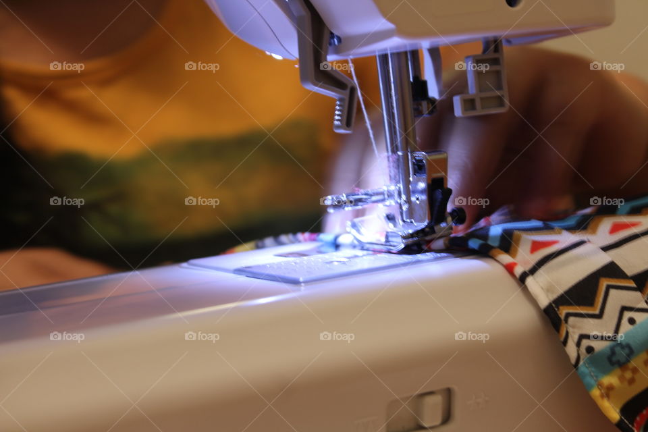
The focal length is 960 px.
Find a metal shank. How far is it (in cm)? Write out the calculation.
Location: (399, 127)
Opposite edges: (391, 52), (408, 221)
Apparent size = √((408 − 391)² + (221 − 52)²) = 170 px
True size ≈ 5.5 cm
Depth = focal length × true size / apparent size = 960 × 5.5 / 170 = 31.1 cm
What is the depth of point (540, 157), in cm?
39.3
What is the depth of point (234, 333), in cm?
25.3
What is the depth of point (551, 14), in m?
0.288
